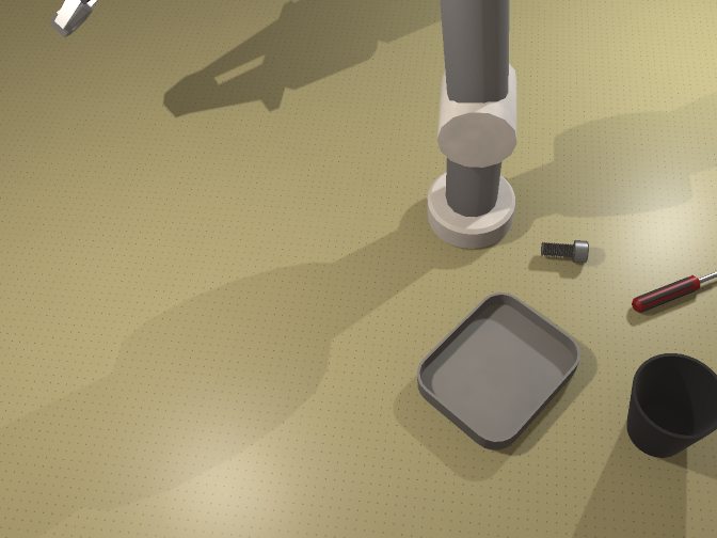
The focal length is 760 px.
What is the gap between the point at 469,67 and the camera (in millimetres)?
661

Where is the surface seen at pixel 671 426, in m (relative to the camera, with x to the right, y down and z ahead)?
(0.301, 0.151, 0.716)

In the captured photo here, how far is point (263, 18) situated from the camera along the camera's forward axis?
110.7 cm

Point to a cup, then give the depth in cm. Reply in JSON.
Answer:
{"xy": [673, 405], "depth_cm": 72.0}

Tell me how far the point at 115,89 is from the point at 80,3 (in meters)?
0.401

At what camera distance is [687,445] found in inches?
25.99

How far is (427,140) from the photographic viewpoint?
37.44 inches

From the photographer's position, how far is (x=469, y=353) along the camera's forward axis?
2.549 feet

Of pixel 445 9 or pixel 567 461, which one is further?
pixel 567 461

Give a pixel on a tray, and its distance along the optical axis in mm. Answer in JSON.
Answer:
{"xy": [497, 369], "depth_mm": 764}

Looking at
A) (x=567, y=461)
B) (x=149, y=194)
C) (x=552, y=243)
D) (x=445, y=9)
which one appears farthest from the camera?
(x=149, y=194)

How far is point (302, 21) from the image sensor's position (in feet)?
3.599

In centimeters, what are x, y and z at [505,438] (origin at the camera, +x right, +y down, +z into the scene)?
(13.8, 15.8, 70.4)

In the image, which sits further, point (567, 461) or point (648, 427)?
point (567, 461)

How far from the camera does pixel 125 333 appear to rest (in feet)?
2.709

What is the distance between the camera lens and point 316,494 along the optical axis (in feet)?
2.333

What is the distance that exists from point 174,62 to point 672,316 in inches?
28.86

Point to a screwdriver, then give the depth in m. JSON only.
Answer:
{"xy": [671, 291], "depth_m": 0.783}

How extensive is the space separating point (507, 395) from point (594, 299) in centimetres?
15.2

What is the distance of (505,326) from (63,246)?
51.6cm

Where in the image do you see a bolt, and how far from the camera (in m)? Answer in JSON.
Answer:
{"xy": [568, 250], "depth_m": 0.821}
